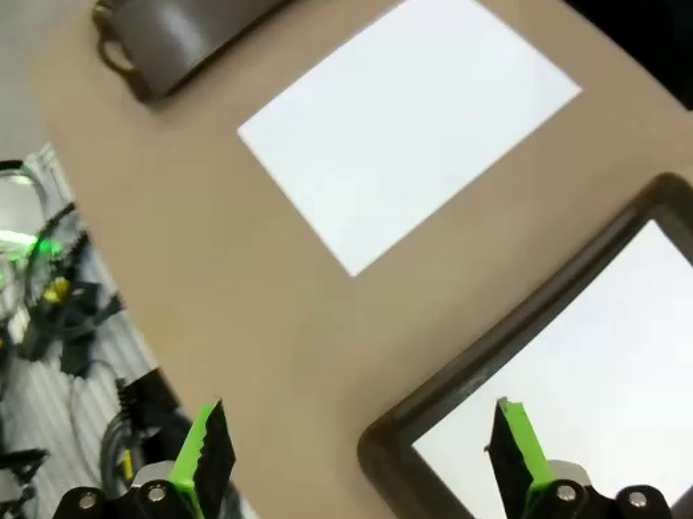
Please estimate how far pixel (606, 139) lies from the sheet at pixel (406, 118). In centimetres, please. 19.9cm.
whether pixel (614, 509) is farther from the viewer than the sheet at pixel (406, 118)
Return a boolean. False
Which is farther from the spot the photo was taken from, pixel (107, 444) or pixel (64, 1)? Pixel (64, 1).
depth from camera for pixel (606, 139)
In centimetres, please. 40.4cm.
